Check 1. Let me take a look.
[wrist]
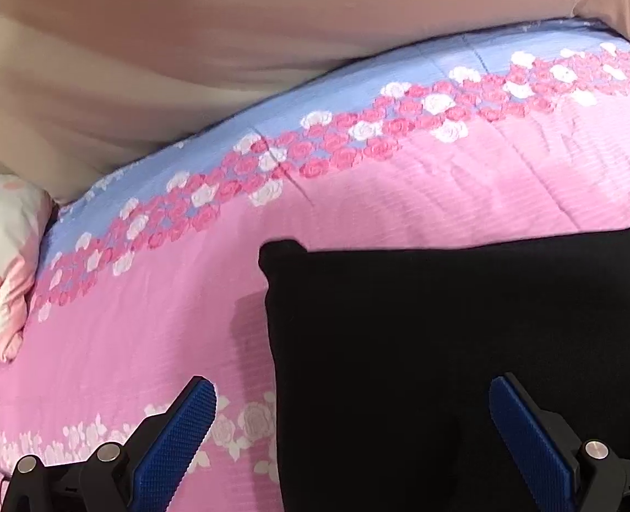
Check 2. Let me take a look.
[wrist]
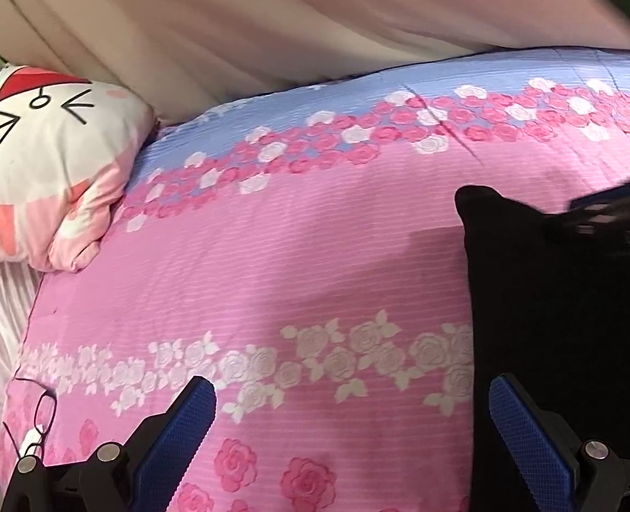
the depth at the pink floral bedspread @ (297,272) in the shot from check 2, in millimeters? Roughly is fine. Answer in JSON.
{"estimate_mm": 277}

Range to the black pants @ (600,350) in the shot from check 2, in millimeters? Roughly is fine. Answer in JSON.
{"estimate_mm": 127}

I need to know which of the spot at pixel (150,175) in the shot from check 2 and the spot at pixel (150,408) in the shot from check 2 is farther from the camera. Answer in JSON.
{"estimate": "spot at pixel (150,175) in the shot from check 2"}

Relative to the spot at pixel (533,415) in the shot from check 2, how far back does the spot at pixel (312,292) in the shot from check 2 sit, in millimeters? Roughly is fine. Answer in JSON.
{"estimate_mm": 192}

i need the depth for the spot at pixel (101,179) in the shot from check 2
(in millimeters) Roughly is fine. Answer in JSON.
{"estimate_mm": 445}

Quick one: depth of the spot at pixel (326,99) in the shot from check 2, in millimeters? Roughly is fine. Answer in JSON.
{"estimate_mm": 438}

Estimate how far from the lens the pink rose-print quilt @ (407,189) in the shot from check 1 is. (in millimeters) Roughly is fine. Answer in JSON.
{"estimate_mm": 272}

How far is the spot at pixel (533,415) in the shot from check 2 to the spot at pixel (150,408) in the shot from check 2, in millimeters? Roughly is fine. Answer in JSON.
{"estimate_mm": 286}

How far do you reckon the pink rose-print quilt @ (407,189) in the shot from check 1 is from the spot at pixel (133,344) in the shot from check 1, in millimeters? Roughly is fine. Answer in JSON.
{"estimate_mm": 282}

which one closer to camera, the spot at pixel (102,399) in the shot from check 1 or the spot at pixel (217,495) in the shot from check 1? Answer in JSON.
{"estimate": "spot at pixel (217,495) in the shot from check 1"}

